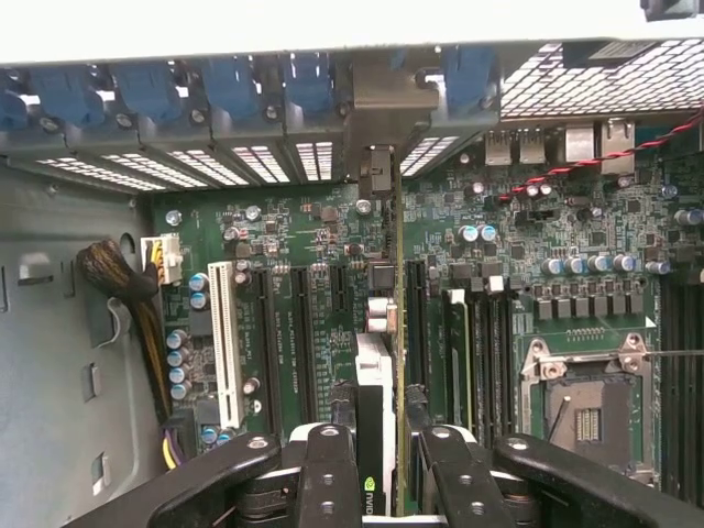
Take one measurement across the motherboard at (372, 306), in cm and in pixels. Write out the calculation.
True span ≈ 27.7 cm
Opposite edges: (163, 305), (663, 309)
Span in the image = √((663 - 163)² + (309 - 305)²) = 500 px
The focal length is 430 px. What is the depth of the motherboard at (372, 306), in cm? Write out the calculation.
Distance = focal length × true span / span in the image = 430 × 27.7 / 500 = 23.8 cm
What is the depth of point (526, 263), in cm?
23.7
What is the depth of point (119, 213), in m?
0.205
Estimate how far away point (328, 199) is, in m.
0.231
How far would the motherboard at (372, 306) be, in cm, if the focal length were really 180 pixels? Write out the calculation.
Distance = focal length × true span / span in the image = 180 × 27.7 / 500 = 10.0 cm
